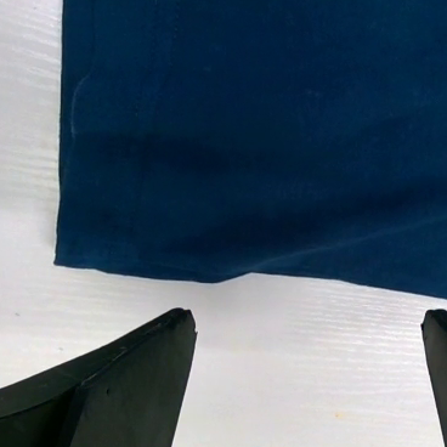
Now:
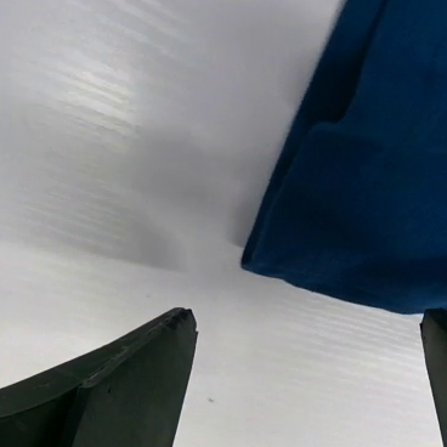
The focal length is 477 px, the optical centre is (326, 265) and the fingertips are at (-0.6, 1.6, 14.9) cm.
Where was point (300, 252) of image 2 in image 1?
[95, 241]
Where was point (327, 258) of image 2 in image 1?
[124, 243]
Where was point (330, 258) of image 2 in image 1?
[127, 243]
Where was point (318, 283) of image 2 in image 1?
[126, 266]
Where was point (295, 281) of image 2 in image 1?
[106, 268]
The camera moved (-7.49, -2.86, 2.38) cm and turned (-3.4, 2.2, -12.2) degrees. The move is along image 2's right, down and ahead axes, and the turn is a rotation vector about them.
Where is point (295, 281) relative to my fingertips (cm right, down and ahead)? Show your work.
Match in image 1: (106, 268)
Lens distortion: small
With the camera's turn undone = (106, 268) rotated by (3.4, -2.2, 12.2) degrees = (90, 190)
Shift in x = 90 - 295 = -205 px
Pixels from centre = 90 - 326 = -236 px
Depth = (focal length × move right - pixels from centre × move ahead) / shift = (477 × (-7.49) - (-236) × 2.38) / (-205) = (-3572.73 - (-561.68)) / (-205) = -3011.05 / (-205) = 14.7 cm
Right of the camera = (x - centre x) × depth / focal length = (295 - 326) × 14.7 / 477 = -1.0 cm
Down from the camera = (y - centre y) × depth / focal length = (281 - 265) × 14.7 / 477 = 0.5 cm
Offset = (right, down, depth) - fingertips = (-1.0, 0.5, 14.7) - (-0.6, 1.6, 14.9) = (-0.4, -1.1, -0.2) cm
Is that point where the fingertips would close? maybe
